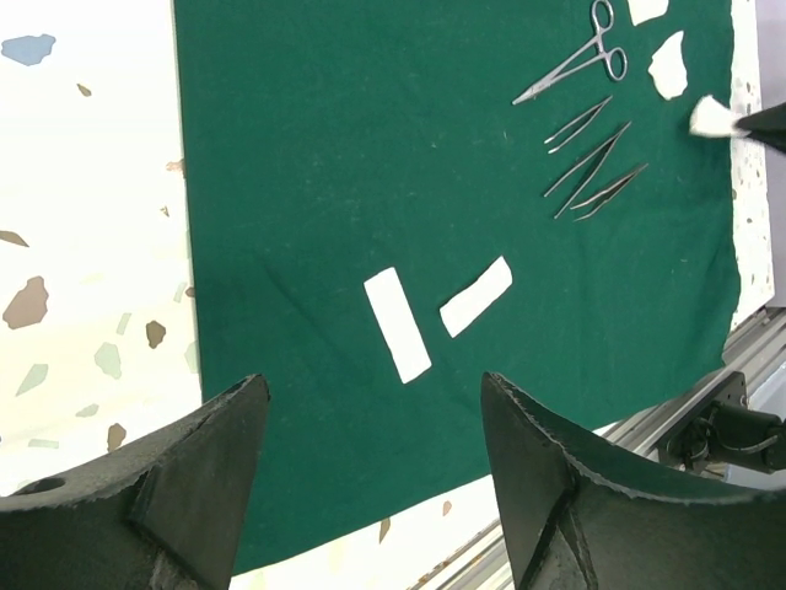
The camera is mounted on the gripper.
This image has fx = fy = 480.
Query: A point further along the ray from the scissors at (558, 74) past the strip at (383, 288) lies on which side of the strip at (383, 288), left or right?
Result: left
Query: Trimming one side off the image so that the scissors at (558, 74) stays in, which side goes, the left or right?
Result: left
Query: If you index the photo as a matrix with rows counted from the top, does the scissors at (558, 74) sit in an earlier row than the strip at (383, 288)?
Result: yes
